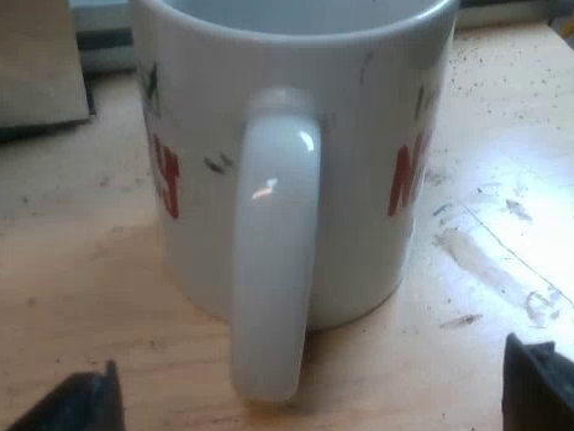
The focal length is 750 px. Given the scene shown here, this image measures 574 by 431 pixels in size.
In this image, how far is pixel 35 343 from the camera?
0.222 meters

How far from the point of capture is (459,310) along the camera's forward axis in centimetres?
23.5

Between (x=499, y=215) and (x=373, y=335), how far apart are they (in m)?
0.076

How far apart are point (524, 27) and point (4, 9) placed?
243mm

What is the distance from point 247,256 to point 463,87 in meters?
0.216

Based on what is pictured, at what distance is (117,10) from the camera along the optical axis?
31.7cm

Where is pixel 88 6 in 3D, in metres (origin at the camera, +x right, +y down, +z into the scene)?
(-0.080, -0.083, 0.312)

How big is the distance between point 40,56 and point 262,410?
0.159 m

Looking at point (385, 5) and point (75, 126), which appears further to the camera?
point (75, 126)

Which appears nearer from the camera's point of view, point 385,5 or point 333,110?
point 333,110

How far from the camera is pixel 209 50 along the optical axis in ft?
0.557

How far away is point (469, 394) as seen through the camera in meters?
0.211

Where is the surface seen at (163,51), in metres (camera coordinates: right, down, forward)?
(-0.028, -0.038, 0.178)

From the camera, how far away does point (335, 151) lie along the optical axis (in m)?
0.181

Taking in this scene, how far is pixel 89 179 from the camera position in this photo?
28.2 cm

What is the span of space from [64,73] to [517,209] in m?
0.176

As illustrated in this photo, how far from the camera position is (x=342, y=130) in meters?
0.178

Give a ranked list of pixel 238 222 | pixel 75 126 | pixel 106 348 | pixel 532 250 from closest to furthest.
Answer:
pixel 238 222, pixel 106 348, pixel 532 250, pixel 75 126

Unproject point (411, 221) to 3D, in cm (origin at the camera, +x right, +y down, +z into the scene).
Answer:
(3.8, 0.2, 23.0)

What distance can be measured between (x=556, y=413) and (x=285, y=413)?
11.9 centimetres

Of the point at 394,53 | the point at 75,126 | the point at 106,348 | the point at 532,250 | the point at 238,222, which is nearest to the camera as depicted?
the point at 238,222

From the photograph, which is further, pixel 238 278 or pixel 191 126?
pixel 191 126

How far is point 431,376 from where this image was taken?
21.6cm
